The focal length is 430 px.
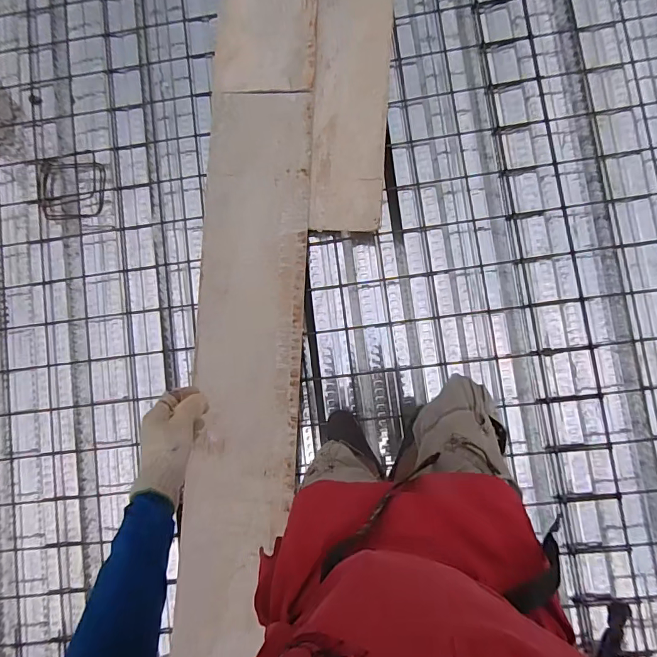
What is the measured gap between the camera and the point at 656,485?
1367 mm

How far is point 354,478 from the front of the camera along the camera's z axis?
2.725 feet

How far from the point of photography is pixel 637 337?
137.8 centimetres

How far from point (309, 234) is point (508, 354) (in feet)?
2.472

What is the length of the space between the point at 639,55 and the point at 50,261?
7.130ft

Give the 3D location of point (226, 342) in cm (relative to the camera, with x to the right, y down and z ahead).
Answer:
(-33.2, 4.3, 137.6)

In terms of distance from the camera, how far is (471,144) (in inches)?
58.42

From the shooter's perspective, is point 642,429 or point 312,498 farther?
point 642,429

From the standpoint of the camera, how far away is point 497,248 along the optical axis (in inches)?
56.68

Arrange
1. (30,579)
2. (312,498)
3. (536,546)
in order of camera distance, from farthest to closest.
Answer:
(30,579) > (312,498) > (536,546)

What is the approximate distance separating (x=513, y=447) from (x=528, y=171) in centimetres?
89.6

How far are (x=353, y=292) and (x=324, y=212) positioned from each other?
0.284 meters

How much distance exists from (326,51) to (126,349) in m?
1.226

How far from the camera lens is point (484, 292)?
1389 mm

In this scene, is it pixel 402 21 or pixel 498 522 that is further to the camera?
pixel 402 21

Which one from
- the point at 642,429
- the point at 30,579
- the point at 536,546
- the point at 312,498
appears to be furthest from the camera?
the point at 30,579

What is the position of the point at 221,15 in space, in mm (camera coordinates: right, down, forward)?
(-378, -1108, 1454)

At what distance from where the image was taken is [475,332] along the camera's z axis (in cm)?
144.2

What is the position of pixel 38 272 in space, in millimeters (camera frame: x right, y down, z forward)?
(-1044, -203, 1496)

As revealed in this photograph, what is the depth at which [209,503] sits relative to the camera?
1.380 m

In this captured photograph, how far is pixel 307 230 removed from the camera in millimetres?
1393

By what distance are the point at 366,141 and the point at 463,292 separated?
59.6 centimetres

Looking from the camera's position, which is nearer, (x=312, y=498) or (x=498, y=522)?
(x=498, y=522)
